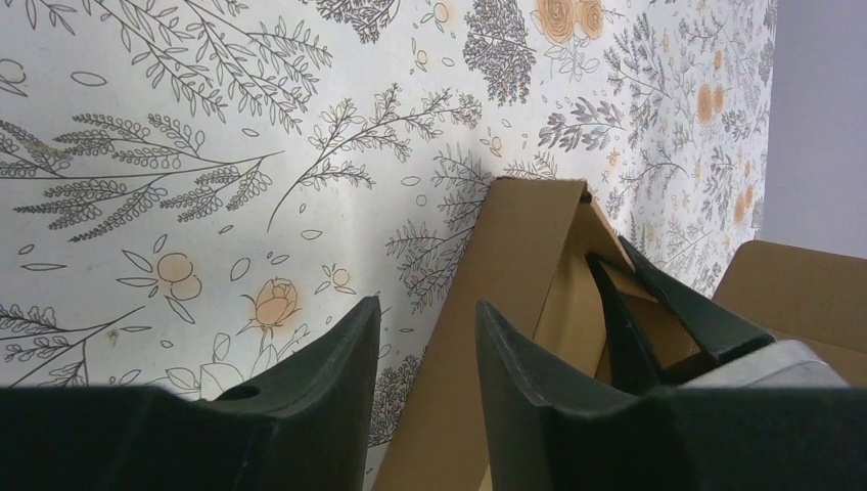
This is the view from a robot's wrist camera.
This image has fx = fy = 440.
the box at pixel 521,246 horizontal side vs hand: right
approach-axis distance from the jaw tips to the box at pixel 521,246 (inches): 2.3
